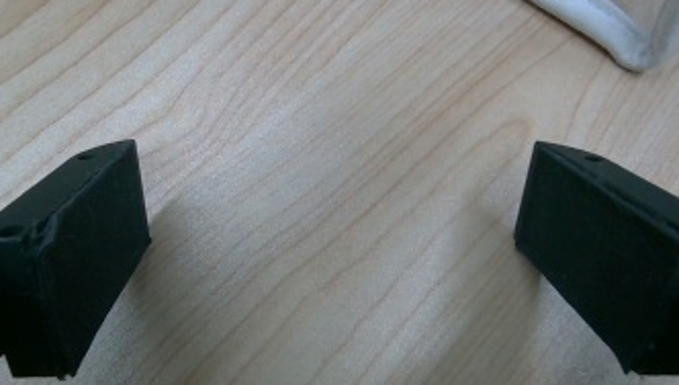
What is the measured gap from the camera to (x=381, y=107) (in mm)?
121

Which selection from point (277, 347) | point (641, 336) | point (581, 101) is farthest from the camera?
point (581, 101)

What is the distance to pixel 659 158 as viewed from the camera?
0.12m

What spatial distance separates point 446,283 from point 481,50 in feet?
0.23

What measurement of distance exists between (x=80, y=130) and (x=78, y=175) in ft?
0.15

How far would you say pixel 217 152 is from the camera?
11.2cm

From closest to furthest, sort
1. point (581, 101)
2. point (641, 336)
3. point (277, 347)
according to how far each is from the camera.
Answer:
point (641, 336) → point (277, 347) → point (581, 101)

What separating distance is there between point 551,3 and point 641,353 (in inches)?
4.03

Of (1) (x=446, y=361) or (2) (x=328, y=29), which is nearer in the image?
(1) (x=446, y=361)

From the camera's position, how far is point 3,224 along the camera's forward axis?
0.06 meters

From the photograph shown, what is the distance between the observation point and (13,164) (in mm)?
105

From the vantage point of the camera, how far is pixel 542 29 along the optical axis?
13.6cm

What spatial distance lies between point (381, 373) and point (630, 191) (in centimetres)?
5.9

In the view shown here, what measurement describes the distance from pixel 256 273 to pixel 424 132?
2.25 inches

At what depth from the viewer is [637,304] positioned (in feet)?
0.24

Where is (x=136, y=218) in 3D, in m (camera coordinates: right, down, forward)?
(-0.041, 0.005, 0.086)

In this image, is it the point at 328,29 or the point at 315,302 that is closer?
the point at 315,302

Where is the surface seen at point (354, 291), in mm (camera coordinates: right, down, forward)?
(3, 23, 104)

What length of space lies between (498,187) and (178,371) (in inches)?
3.45

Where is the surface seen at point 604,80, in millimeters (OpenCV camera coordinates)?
(75, -32, 131)

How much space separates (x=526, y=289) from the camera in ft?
0.35

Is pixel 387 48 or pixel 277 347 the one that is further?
pixel 387 48

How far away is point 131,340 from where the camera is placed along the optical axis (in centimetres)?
9.5
